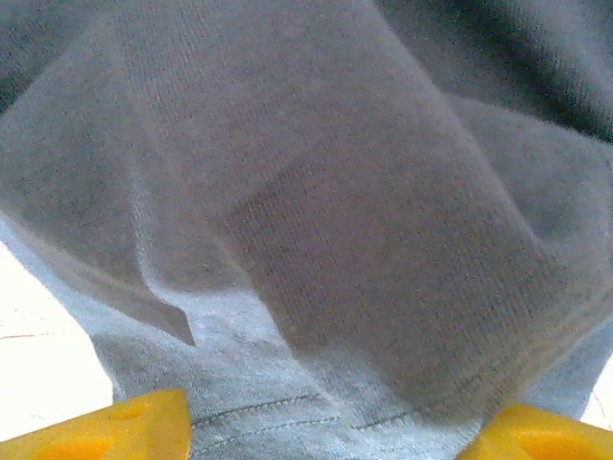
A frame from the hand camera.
### how far away is the spot at (460, 154) from the camera in this shot
About 7.3 cm.

### Roughly how far is the spot at (399, 332) from the spot at (460, 154) in the actual scene?
It comes to 3.1 cm.

### Tell me the distance between the spot at (446, 429) and the spot at (497, 252).
Somewhere around 3.0 cm.

### depth from camera for the spot at (2, 447)
I'd estimate 6.6 cm.

### Say the depth of the spot at (480, 345).
That's 6.8 cm.

### Estimate the true distance between the spot at (2, 447) and the spot at (480, 345).
About 7.6 cm apart.

### Does the spot at (446, 429) fall at a range of less than 20 cm from the camera?
Yes.

